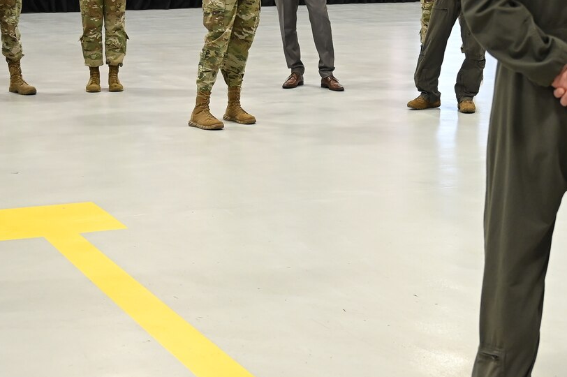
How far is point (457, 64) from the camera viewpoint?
10183 mm

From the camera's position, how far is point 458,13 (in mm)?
8151

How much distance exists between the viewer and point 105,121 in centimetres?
768

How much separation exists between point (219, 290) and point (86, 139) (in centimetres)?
312

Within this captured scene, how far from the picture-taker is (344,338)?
370cm

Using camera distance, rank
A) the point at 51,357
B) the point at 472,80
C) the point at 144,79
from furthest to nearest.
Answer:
the point at 144,79, the point at 472,80, the point at 51,357

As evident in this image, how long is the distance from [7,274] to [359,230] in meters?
1.48

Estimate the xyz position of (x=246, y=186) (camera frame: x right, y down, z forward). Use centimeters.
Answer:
(-18, -1, 585)

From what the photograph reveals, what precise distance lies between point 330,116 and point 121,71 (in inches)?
114

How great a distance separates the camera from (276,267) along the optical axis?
450 cm

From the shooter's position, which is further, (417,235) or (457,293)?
(417,235)

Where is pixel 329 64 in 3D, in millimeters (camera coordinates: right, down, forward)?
(372, -987, 9022)

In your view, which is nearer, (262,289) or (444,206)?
(262,289)

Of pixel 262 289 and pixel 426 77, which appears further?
pixel 426 77

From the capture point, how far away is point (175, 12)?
15768 mm

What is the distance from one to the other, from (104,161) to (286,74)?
12.0 ft

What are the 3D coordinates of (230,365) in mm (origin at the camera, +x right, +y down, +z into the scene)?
(-159, 542, 3509)

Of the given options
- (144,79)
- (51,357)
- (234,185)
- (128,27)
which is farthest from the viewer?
(128,27)

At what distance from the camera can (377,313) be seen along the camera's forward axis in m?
3.93

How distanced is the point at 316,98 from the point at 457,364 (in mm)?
5304

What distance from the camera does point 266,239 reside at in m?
4.87

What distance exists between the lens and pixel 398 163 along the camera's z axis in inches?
249

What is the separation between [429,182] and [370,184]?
31 centimetres
